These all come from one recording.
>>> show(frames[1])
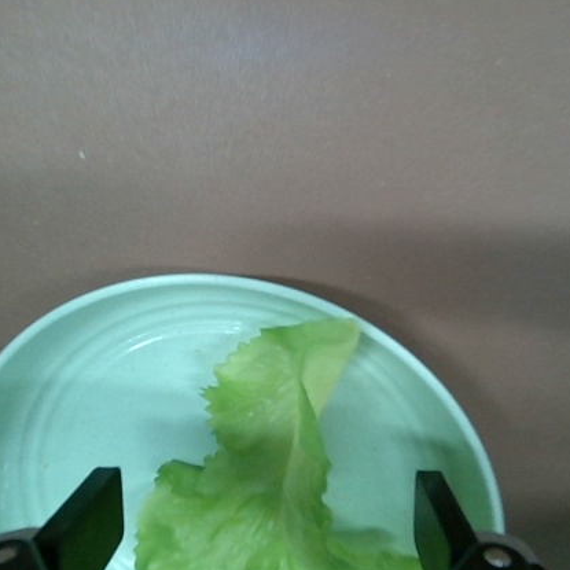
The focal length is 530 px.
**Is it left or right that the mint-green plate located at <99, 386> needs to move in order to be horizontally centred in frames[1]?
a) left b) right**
b

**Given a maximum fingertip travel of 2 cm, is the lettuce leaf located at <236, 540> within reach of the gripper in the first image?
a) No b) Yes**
a

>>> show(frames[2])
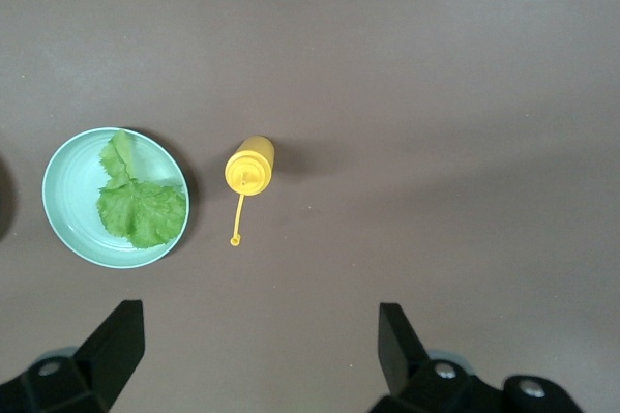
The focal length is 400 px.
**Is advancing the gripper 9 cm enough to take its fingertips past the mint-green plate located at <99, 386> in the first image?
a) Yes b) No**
a

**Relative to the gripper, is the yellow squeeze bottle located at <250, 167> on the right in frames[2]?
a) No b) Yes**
a

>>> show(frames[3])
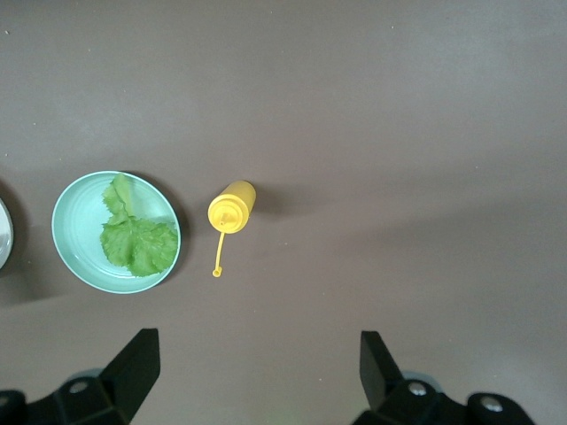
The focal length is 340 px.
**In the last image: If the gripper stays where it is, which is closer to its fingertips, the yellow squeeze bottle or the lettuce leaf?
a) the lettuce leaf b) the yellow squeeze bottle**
b

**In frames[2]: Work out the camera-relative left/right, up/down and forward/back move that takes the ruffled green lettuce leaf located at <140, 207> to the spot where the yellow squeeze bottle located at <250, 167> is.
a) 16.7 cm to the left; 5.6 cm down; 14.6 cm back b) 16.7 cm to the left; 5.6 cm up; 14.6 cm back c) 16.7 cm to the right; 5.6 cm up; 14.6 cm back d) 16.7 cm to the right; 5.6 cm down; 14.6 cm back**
c

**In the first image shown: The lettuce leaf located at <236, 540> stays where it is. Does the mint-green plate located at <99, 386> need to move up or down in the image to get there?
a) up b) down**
b

